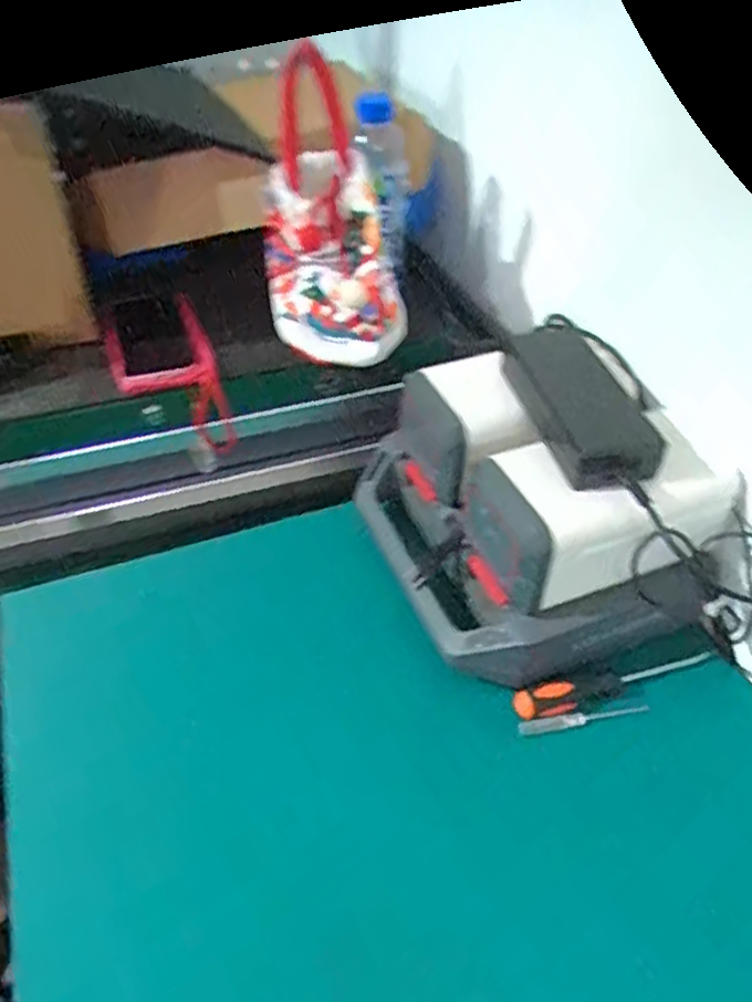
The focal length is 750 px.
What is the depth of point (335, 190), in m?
0.691
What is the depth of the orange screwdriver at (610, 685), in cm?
63.6
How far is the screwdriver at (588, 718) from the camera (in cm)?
62.3
